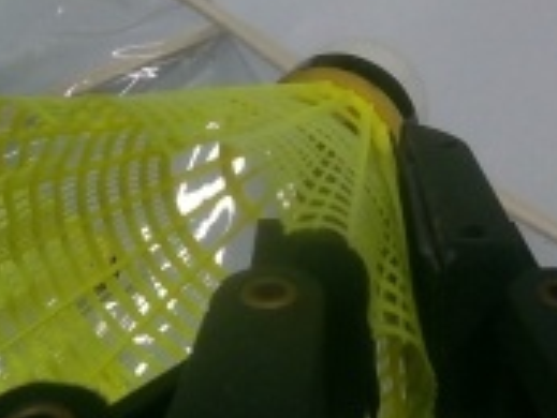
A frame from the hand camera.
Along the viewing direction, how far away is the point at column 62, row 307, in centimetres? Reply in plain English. From the viewpoint of this photo, the point at column 62, row 307 is 16.9 cm away.
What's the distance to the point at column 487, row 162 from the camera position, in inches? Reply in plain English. Looking through the camera, the point at column 487, row 162 is about 15.7 in away.
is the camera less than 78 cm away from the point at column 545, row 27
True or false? true
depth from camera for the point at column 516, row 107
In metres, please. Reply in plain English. In this image, the depth of the point at column 516, row 107 is roughly 0.412 m.
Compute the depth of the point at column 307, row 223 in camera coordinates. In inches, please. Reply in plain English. Relative to the camera, the point at column 307, row 223 sits at a depth of 3.5 in.
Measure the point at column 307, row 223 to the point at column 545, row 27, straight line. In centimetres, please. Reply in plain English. Between the point at column 307, row 223 and the point at column 545, row 27, the distance is 40.1 cm.
